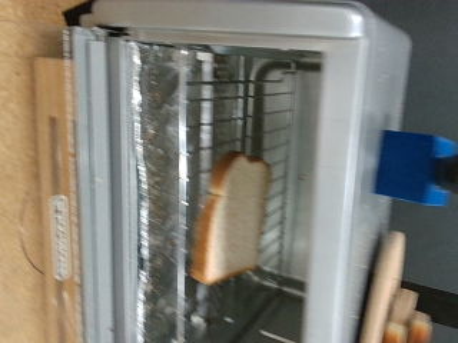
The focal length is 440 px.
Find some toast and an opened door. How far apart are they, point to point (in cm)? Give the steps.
Toast: pixel (229, 217), depth ≈ 34.8 cm
Opened door: pixel (86, 157), depth ≈ 31.3 cm
Offset across the image ≈ 11.2 cm
Depth offset = 34.8 − 31.3 = 3.5 cm
Distance = √(offset across the image² + depth offset²) = √(11.2² + 3.5²) = 11.7 cm
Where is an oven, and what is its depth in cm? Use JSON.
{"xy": [358, 86], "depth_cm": 26.4}
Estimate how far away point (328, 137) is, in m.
0.273
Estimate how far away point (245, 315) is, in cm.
47.3
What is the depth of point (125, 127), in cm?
32.0
